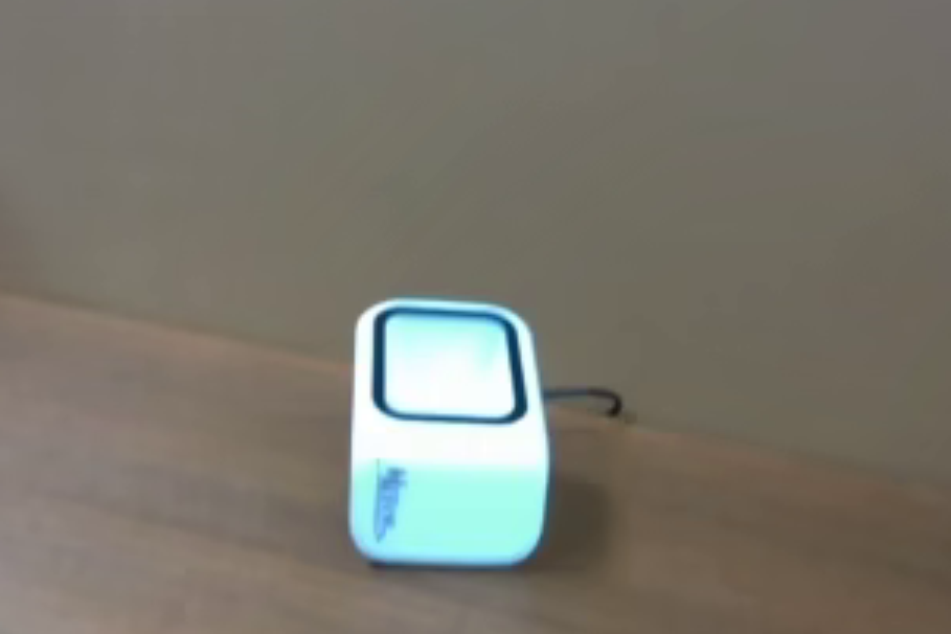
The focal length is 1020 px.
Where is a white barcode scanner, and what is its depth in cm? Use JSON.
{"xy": [447, 481], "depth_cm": 45.3}
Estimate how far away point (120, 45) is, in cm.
64.5
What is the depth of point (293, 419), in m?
0.598
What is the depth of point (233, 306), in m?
0.699
